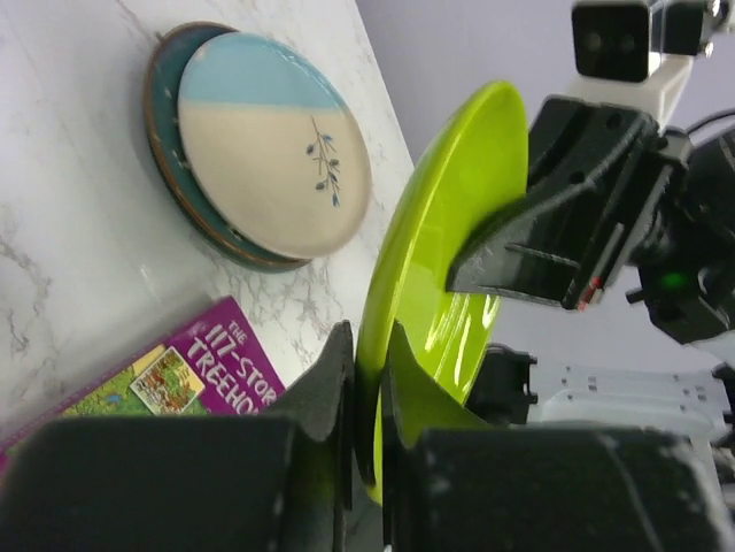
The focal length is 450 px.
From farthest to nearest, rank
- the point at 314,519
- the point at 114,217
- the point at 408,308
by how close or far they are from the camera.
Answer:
the point at 114,217, the point at 408,308, the point at 314,519

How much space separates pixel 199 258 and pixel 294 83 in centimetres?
19.3

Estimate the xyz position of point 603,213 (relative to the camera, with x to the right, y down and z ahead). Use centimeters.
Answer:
(10.9, -3.1, 21.3)

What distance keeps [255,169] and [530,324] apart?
622 millimetres

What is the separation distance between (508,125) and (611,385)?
0.41 m

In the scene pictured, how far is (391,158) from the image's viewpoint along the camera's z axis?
67.3 cm

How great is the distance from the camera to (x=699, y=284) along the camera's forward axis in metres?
0.28

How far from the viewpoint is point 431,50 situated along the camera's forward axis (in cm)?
72.3

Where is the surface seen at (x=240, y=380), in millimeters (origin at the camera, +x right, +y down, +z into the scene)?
(-101, 78, 341)

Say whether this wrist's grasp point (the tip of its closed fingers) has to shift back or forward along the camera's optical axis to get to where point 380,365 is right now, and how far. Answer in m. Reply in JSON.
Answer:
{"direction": "back", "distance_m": 0.045}

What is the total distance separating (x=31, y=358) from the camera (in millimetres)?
254

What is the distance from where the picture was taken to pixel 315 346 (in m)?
0.45

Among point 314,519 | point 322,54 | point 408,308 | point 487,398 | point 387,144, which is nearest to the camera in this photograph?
point 314,519

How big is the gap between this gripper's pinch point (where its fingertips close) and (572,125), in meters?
0.15

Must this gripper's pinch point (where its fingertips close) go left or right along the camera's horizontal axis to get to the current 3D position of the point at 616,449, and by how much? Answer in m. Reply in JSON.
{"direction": "right", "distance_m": 0.019}

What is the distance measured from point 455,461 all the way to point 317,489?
2.6 centimetres

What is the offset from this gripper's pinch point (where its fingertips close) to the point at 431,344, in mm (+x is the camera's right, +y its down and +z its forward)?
(28, 12, 58)

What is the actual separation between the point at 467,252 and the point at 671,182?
135 mm

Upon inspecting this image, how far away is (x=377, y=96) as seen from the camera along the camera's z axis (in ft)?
2.22

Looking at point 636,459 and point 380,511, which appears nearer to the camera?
point 636,459

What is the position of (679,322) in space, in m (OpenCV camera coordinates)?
(0.203, 0.030, 0.295)

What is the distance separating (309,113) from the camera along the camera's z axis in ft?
1.44

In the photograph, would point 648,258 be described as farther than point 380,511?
Yes

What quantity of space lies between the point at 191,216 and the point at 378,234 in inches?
12.12

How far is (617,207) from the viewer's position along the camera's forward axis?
21.8cm

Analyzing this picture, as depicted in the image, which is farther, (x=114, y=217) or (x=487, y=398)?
(x=487, y=398)

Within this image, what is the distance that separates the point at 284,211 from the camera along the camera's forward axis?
0.39 meters
